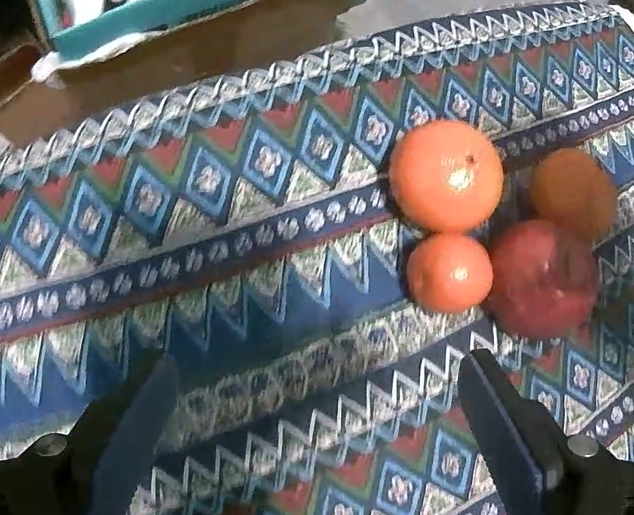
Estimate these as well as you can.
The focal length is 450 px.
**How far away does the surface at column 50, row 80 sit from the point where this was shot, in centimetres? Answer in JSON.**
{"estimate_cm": 33.3}

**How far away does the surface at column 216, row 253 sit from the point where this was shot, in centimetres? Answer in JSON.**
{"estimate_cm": 24.9}

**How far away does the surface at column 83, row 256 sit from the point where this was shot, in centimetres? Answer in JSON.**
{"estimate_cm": 22.7}

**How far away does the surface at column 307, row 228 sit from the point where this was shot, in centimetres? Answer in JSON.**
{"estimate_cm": 26.2}

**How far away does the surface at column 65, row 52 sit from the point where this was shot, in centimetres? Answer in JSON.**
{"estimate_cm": 30.6}

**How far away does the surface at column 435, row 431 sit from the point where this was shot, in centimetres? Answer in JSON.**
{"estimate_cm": 24.3}

